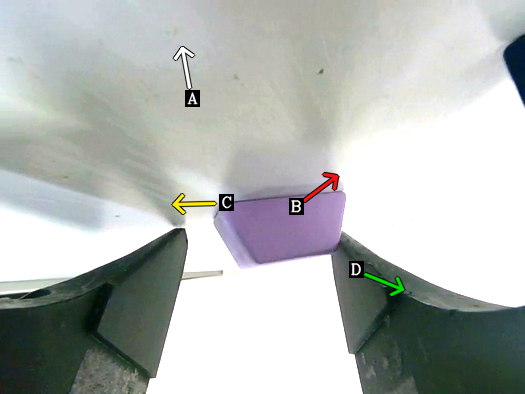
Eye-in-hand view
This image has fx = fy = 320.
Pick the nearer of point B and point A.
Point A.

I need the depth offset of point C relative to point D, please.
~32 mm.

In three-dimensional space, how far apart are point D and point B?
~44 mm.

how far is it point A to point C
~76 mm.

